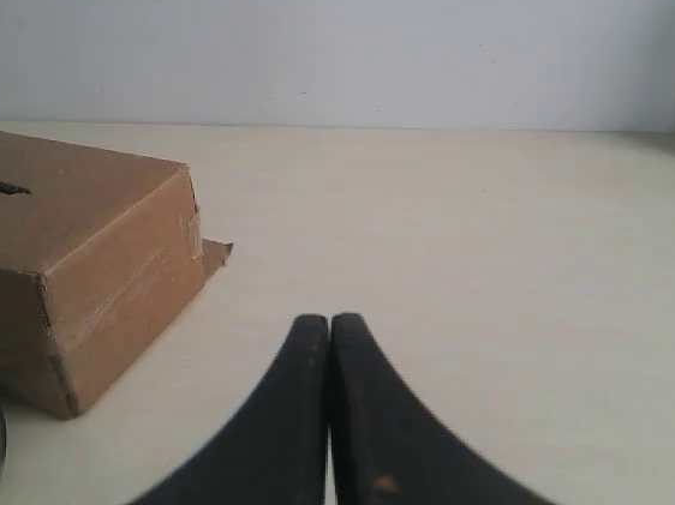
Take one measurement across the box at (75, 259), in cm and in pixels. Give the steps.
Physical span ≈ 16.9 cm
Opposite edges: (49, 412), (94, 148)
Span in the image = sqrt((94 - 49)^2 + (412 - 148)^2) = 268 px
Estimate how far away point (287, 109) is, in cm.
68.1
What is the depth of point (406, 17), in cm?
60.4
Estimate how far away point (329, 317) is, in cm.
40.8
